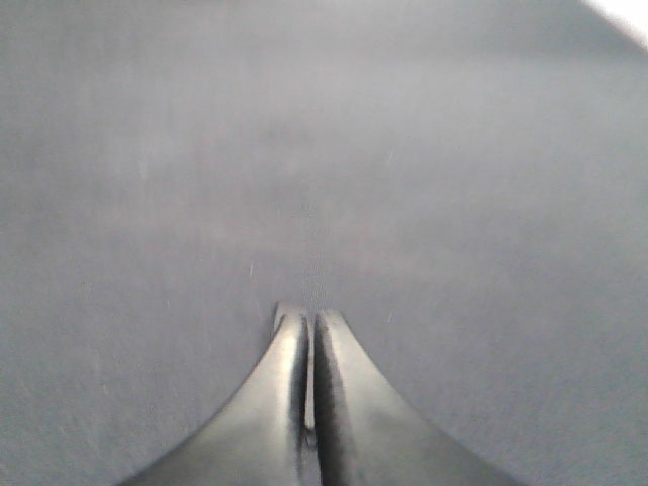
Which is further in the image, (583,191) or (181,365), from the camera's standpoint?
(583,191)

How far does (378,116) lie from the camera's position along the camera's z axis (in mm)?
659

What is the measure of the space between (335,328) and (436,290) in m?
0.375

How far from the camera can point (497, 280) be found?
48.0cm

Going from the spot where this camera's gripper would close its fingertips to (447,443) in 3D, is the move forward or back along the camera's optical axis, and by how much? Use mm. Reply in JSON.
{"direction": "back", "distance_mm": 53}

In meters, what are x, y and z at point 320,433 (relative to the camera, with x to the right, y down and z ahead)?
(0.001, 0.043, 0.101)

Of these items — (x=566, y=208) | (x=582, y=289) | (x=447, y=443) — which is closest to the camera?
(x=447, y=443)

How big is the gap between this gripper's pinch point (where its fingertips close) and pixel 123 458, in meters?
0.275

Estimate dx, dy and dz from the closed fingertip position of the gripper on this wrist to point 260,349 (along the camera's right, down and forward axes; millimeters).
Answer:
(-43, 72, 276)

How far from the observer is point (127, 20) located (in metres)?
0.752

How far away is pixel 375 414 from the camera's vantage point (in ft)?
0.246

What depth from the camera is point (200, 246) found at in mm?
463

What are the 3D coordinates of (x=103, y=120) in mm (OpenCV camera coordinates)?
(-242, -114, 577)

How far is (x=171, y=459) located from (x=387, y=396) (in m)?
0.035

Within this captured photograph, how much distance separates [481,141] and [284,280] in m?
0.352

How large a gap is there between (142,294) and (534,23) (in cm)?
88.5

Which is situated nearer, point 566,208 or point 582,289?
point 582,289

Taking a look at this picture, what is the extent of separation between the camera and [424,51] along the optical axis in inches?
32.10

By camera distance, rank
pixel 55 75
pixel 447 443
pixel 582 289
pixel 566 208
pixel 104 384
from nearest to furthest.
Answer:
pixel 447 443 → pixel 104 384 → pixel 582 289 → pixel 566 208 → pixel 55 75

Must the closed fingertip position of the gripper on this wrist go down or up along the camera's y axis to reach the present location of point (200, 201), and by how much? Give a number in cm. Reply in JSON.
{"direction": "up", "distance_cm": 4.9}

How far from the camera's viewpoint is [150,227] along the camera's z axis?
0.471 m

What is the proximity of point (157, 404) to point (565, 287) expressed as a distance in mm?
381

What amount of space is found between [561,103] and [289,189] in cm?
47.0

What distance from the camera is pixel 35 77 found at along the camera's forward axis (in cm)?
62.0

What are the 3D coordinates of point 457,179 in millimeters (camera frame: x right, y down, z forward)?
(166, -47, 584)

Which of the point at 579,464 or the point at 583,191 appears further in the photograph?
the point at 583,191

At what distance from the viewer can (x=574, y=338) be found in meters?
0.443
